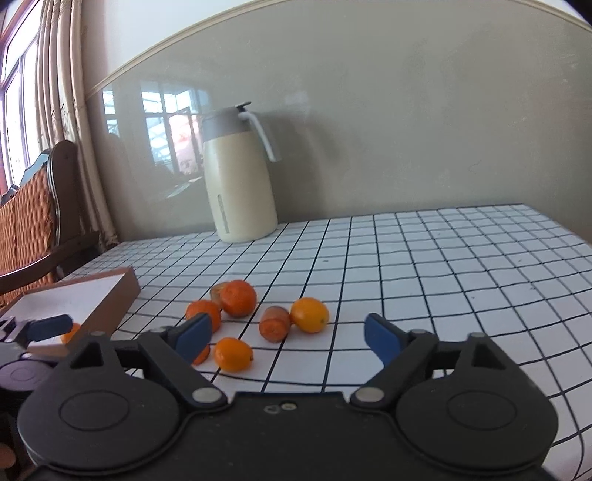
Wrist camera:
### Would a robot that picked up the cream thermos jug and carried it to the box at 107,303 need to move it farther from the camera or closer to the camera?
closer

### Does the cream thermos jug measure less than 6 centimeters in width?
no

### which way should the box at 107,303 move sideways to be horizontally centered in the image? one word please.
right

### right or left: where does the box at 107,303 have to go to get to the cream thermos jug?
right

### The cream thermos jug is the goal: which vertical direction on screen gets the box at 107,303 there?
up

